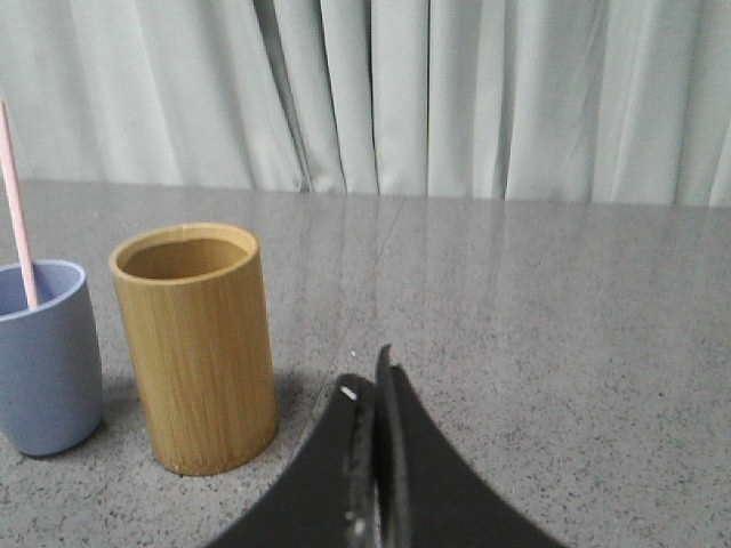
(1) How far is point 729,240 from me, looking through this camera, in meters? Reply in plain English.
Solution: Measured from the camera, point 729,240 is 0.635 meters away.
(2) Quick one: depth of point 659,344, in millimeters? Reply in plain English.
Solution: The camera sees point 659,344 at a depth of 451 millimeters.
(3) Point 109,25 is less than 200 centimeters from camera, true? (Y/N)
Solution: Y
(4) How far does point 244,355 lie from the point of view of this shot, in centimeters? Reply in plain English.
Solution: Point 244,355 appears at a camera distance of 32.1 centimeters.
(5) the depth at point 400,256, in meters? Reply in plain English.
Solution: Along the camera's viewing axis, point 400,256 is 0.621 meters out.
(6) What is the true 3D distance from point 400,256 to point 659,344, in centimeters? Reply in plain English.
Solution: The distance separating point 400,256 and point 659,344 is roughly 26.7 centimeters.
